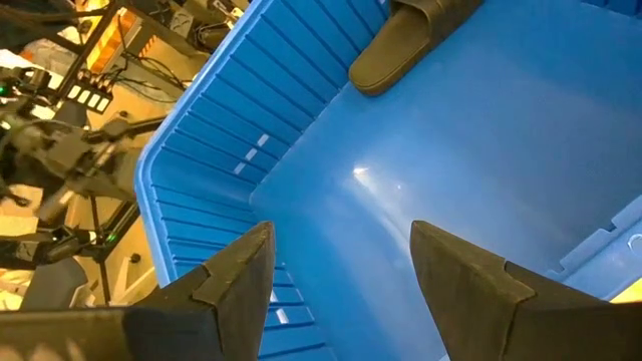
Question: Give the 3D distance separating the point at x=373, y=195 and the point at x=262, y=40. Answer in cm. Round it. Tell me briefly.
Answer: 26 centimetres or so.

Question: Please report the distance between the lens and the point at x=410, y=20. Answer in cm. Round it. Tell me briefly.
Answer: Close to 46 centimetres.

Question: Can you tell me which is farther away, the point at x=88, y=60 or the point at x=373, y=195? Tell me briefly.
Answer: The point at x=88, y=60 is deeper.

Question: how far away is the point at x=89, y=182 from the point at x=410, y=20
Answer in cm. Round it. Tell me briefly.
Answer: 54 centimetres or so.

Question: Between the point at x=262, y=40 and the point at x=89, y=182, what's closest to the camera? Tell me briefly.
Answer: The point at x=262, y=40 is in front.

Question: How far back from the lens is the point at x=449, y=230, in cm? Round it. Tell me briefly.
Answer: The depth is 39 centimetres.

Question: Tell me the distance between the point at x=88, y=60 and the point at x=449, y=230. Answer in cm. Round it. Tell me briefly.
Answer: The distance is about 179 centimetres.

